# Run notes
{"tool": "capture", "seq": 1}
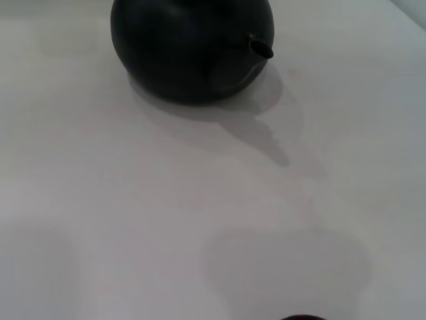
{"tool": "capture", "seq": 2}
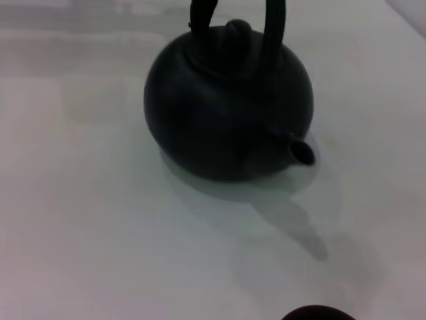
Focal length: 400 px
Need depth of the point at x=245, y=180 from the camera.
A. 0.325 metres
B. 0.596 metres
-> A.
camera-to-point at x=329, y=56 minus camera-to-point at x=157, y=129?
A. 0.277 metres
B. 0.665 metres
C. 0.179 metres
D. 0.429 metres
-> C.
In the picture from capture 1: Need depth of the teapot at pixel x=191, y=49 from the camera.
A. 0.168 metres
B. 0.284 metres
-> B.
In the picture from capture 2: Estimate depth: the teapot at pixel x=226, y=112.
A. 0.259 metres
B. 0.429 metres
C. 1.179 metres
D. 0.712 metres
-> A.
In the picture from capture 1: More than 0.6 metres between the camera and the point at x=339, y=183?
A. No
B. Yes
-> A.
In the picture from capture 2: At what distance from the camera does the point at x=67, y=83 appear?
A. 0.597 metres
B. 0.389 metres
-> B.
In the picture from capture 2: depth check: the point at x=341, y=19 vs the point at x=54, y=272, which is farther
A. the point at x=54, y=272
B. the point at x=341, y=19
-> B.
